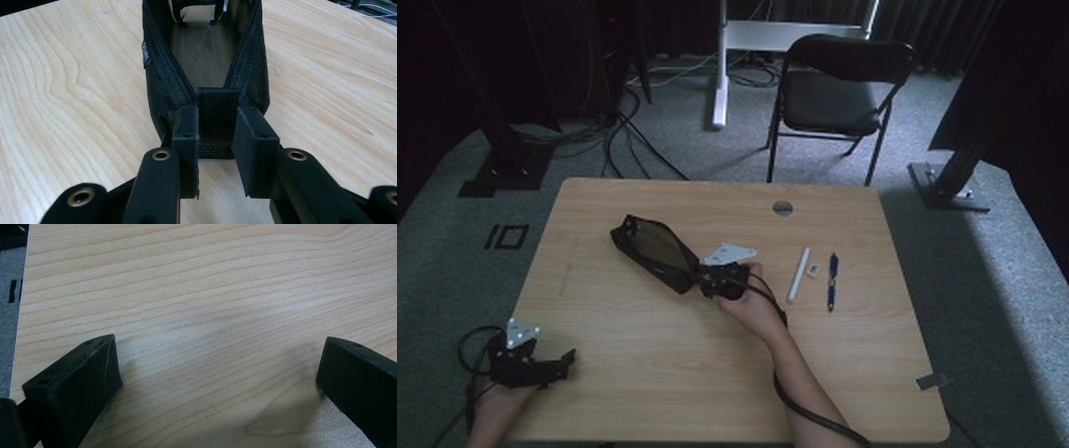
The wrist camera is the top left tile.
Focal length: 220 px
### Does the open black pouch at x=203, y=52 sit beyond the 100 millimetres mark from the camera?
Yep.

### What's the range from the camera to the spot at x=288, y=184?
65 millimetres.

### Judge whether the spot at x=36, y=50 lies more than 150 millimetres away from the camera.
Yep.

### Tell me which of the spot at x=329, y=82 and the spot at x=308, y=35 sits nearer to the lens.
The spot at x=329, y=82.

### What's the range from the camera to the spot at x=251, y=183?
80 millimetres.

### Estimate how far from the lens the spot at x=39, y=88 is.
211 millimetres.

### Distance of the spot at x=95, y=154 from the lens?
166 millimetres.

